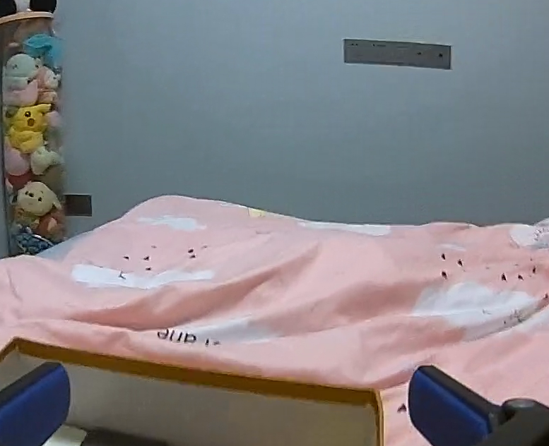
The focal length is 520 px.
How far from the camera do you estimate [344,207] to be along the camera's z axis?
2002mm

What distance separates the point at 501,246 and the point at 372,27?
3.827 feet

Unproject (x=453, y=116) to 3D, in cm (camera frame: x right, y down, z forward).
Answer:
(67.1, -40.1, 186.9)

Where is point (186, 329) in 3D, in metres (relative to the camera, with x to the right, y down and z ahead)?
(-0.108, 0.130, 0.632)

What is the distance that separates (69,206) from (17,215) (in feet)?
0.79

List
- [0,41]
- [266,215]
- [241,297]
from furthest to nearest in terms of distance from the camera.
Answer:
[0,41] > [266,215] > [241,297]

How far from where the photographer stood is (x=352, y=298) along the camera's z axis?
26.13 inches

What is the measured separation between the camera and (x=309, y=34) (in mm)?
1891

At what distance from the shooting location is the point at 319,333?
0.59 metres

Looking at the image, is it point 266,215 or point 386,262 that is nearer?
point 386,262

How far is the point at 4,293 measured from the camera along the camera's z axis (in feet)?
2.09

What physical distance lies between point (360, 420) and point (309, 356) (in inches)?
7.52

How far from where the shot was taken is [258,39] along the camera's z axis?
1.91 meters

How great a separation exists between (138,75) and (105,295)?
152.5 centimetres

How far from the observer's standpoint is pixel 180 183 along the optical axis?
206.8cm

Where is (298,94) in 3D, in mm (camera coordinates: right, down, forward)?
(93, -480, 1942)

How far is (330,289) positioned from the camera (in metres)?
0.67

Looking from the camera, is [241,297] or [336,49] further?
[336,49]

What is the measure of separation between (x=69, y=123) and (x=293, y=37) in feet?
3.21

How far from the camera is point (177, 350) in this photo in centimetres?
53.8

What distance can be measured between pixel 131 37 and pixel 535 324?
5.980ft

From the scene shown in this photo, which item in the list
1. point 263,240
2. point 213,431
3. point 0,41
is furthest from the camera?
point 0,41
